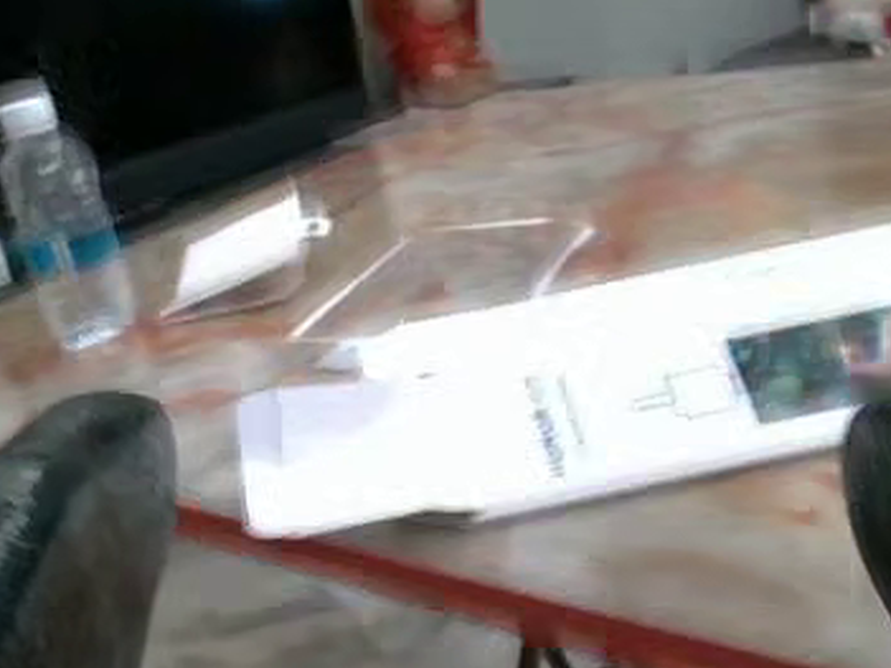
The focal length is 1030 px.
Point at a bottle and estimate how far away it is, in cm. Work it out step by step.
Pixel: (67, 242)
Opposite edges: (15, 226), (102, 199)
Apparent span = sqrt((102 - 15)^2 + (226 - 199)^2) = 91 px
True span ≈ 4.8 cm
Depth = focal length * true span / apparent span = 1030 * 4.8 / 91 = 54.3 cm
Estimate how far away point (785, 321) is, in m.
0.335
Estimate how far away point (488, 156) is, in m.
0.878
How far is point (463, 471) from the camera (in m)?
0.309
